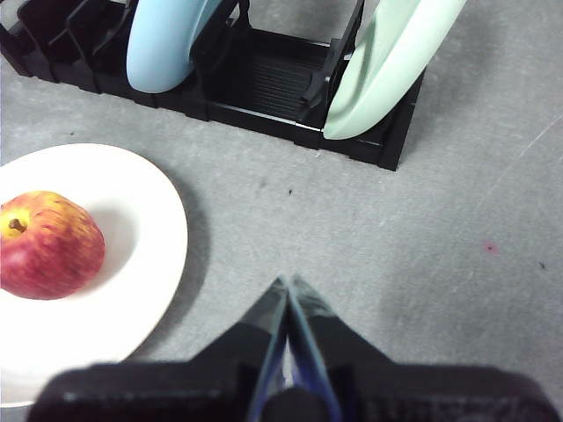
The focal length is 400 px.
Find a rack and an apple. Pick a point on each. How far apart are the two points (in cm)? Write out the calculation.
Rack: pixel (260, 81), depth: about 38.9 cm
Apple: pixel (51, 241), depth: about 24.6 cm
Offset across the image: about 18.8 cm
Depth offset = 38.9 - 24.6 = 14.3 cm
Straight-line distance = sqrt(offset across the image^2 + depth offset^2) = sqrt(18.8^2 + 14.3^2) = 23.6 cm
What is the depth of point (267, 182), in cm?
33.8
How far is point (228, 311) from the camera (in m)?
0.29
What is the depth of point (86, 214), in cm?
28.4
